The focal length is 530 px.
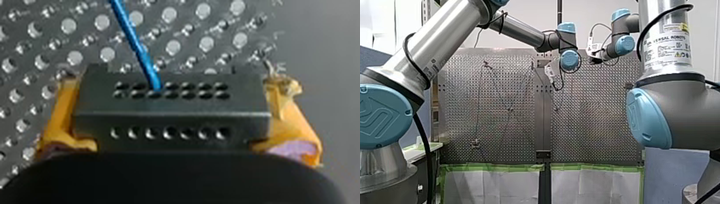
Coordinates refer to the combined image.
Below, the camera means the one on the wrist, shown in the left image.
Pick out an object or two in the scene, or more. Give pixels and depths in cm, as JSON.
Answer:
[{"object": "black connector", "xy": [168, 101], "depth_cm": 12.9}]

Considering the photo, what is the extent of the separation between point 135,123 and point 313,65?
21.2 cm

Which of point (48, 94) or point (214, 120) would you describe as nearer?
point (214, 120)

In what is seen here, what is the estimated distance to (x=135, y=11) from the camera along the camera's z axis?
0.30 meters

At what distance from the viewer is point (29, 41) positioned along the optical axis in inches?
12.31

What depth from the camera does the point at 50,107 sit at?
0.33 metres

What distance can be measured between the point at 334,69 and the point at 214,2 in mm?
83

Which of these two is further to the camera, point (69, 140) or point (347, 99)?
point (347, 99)

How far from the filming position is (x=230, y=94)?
0.432ft

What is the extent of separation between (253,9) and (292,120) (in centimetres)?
17.8

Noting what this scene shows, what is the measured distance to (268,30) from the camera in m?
0.31

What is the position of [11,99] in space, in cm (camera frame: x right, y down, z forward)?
(-10.5, -0.2, 32.7)

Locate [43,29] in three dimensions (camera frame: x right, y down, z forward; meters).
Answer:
(-0.081, -0.043, 0.310)

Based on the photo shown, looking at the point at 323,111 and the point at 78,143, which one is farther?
the point at 323,111

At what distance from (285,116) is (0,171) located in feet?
0.84

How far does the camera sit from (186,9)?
0.30 meters

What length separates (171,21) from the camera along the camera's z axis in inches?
12.10

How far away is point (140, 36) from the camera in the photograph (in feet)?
1.02
